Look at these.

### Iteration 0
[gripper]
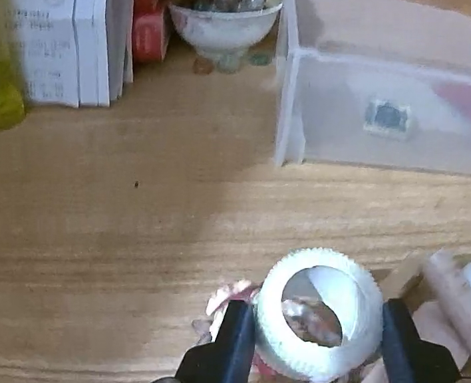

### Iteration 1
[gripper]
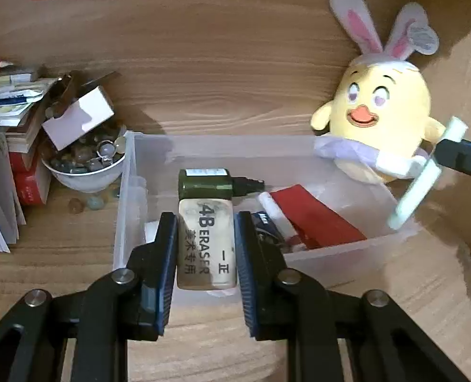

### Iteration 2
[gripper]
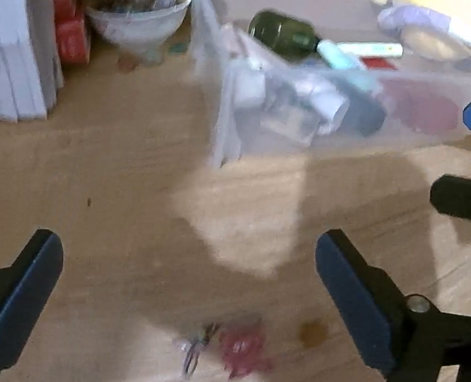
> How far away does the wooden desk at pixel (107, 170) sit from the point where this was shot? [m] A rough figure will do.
0.21 m
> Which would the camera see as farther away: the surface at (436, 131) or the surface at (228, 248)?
the surface at (436, 131)
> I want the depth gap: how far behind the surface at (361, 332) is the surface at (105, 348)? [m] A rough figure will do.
0.06 m
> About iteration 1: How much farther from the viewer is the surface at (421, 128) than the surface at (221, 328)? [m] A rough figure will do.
0.09 m
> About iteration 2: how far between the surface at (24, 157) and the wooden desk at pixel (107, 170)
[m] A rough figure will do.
0.07 m
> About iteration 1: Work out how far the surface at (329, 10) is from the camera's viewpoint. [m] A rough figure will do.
0.34 m
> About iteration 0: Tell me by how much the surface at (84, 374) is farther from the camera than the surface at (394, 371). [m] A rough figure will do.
0.06 m
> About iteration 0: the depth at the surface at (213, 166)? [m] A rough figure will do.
0.25 m
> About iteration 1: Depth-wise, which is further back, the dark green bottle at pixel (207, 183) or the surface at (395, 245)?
the dark green bottle at pixel (207, 183)
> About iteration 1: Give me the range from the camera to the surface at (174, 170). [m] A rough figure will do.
0.32 m
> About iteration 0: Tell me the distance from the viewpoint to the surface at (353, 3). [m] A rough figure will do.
0.32 m
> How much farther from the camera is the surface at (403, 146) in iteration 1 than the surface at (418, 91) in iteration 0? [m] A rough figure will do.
0.12 m
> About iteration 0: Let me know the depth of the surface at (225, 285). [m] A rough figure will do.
0.19 m
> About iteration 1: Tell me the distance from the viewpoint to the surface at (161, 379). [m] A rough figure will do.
0.19 m
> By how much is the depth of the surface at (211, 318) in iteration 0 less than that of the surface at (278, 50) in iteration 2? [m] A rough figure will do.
0.12 m
